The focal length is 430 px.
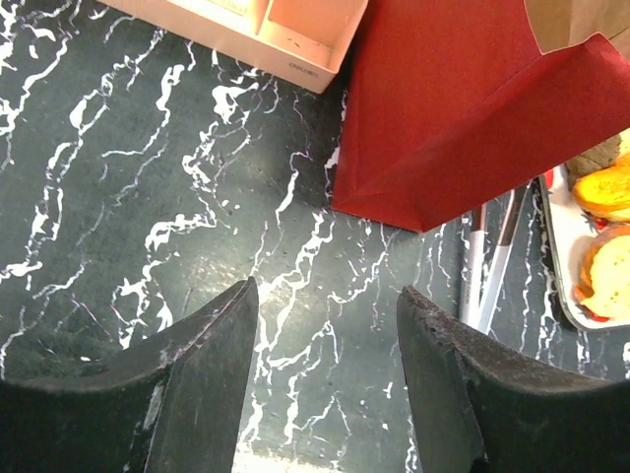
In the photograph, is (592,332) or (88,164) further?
(592,332)

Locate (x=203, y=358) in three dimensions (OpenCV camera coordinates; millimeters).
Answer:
(-25, 27, 94)

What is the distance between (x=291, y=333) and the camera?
40.2cm

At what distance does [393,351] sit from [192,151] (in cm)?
28.0

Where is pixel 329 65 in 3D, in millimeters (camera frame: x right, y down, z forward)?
(16, -186, 465)

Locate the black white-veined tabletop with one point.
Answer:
(69, 196)

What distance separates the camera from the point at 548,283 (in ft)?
1.72

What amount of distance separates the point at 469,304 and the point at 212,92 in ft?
1.17

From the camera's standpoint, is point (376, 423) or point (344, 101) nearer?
point (376, 423)

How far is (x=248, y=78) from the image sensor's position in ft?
1.44

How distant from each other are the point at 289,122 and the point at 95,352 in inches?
10.95

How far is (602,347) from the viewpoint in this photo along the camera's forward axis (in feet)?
1.76

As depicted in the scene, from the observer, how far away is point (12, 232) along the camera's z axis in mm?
342

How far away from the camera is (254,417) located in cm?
37.5

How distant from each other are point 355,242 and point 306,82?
0.18 m

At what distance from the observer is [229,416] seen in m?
0.12

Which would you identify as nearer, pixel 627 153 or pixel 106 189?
pixel 106 189

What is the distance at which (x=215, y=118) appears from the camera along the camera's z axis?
41.9cm
